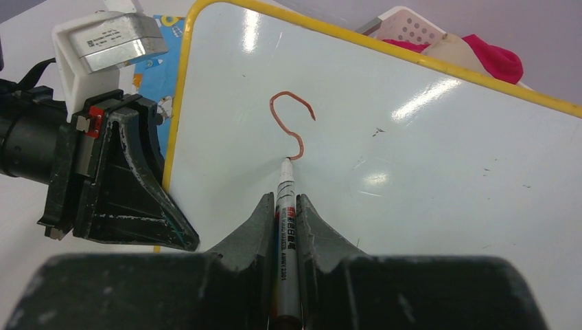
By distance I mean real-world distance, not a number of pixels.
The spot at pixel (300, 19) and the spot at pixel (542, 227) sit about 21.3cm from each other.
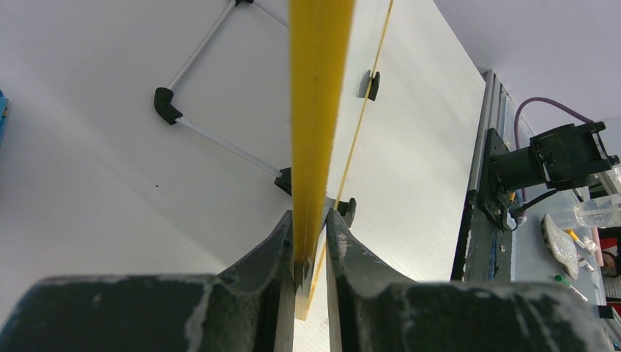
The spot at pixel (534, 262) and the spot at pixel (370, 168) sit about 41.4cm from each other.
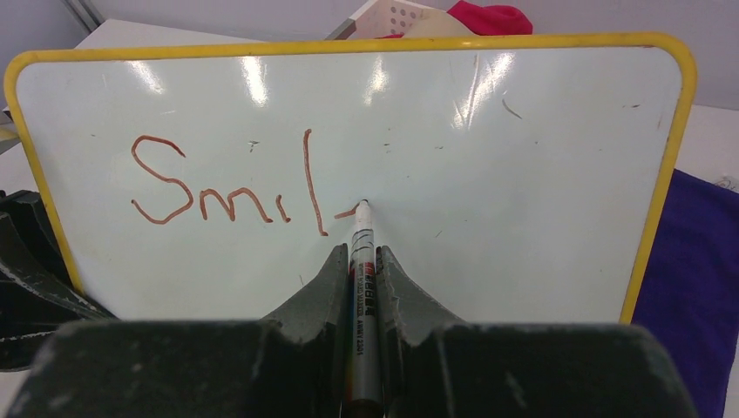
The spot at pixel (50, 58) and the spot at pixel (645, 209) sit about 32.7cm from each other.
